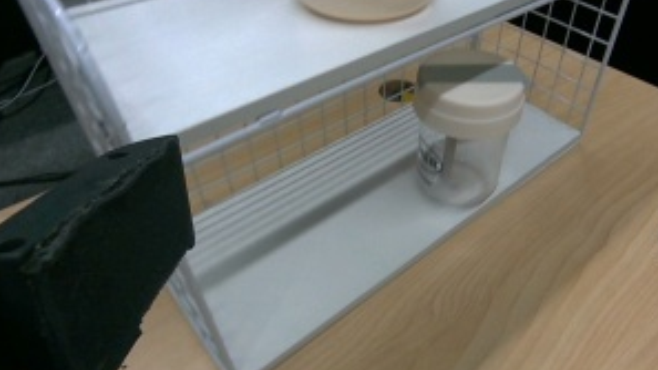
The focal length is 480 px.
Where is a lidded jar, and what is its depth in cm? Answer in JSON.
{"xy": [468, 129], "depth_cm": 33.9}
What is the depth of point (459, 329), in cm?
34.5
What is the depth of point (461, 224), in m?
0.408
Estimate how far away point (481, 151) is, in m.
0.361
